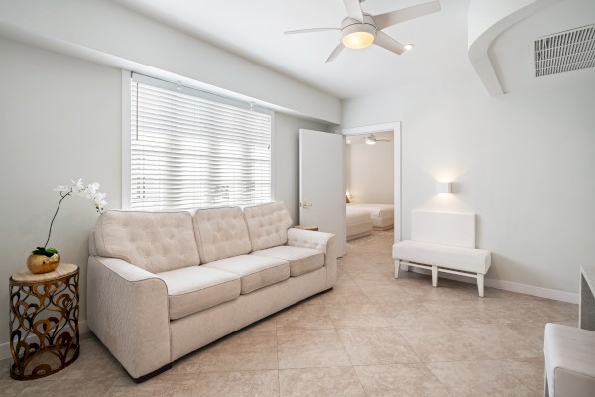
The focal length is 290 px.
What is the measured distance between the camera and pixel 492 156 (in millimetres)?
3639

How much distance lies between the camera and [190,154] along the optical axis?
10.6 feet

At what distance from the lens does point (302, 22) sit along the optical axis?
2625mm

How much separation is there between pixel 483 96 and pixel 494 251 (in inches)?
77.2

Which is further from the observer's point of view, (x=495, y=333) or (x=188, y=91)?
(x=188, y=91)

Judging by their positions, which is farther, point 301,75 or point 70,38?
point 301,75

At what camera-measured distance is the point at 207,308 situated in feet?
7.28

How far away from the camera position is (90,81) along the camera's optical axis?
2.49 m

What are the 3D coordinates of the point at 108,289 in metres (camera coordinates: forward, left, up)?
(2.06, 1.34, -0.65)

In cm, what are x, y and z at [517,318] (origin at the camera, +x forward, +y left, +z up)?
(278, -211, -115)

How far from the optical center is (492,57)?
96.3 inches

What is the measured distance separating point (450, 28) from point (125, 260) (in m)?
3.50

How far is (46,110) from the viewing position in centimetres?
226

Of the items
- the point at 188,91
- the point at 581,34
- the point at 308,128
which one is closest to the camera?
the point at 581,34

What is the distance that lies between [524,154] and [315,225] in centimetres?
285

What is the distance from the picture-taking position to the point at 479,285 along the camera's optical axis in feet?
10.9

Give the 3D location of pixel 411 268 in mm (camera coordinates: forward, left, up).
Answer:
(4336, -1702, -1048)

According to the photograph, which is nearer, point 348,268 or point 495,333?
point 495,333

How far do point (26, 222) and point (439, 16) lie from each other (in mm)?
3730

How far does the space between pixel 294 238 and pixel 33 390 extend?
2552mm

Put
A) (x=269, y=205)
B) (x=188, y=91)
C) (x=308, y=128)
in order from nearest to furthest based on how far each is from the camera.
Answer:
(x=188, y=91) < (x=269, y=205) < (x=308, y=128)

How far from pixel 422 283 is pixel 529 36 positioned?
284 centimetres

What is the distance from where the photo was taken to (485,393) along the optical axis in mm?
1737
